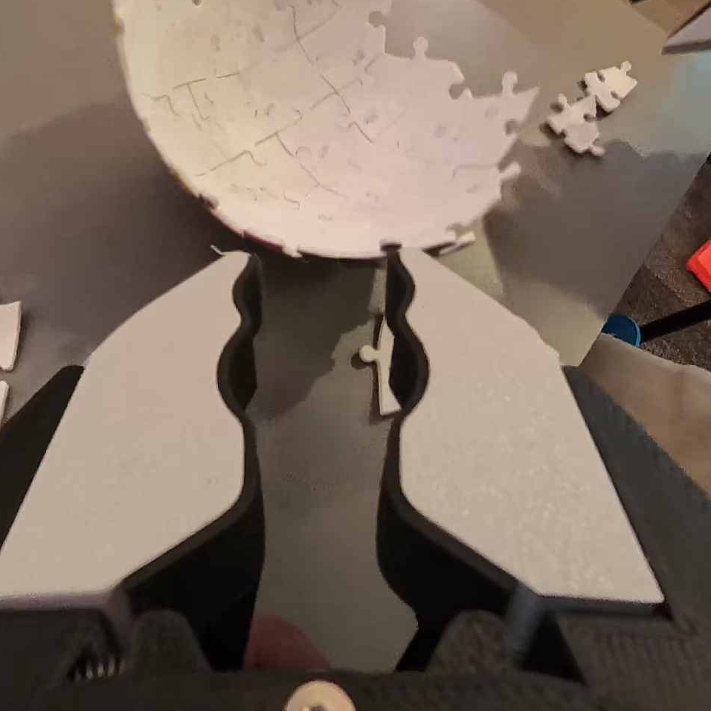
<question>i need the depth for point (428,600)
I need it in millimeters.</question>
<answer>75</answer>
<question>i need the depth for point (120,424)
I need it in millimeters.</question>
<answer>82</answer>
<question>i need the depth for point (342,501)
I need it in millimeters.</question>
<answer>180</answer>
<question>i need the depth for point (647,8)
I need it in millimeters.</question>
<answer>372</answer>
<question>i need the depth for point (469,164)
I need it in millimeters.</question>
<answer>181</answer>
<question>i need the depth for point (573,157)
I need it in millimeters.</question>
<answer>285</answer>
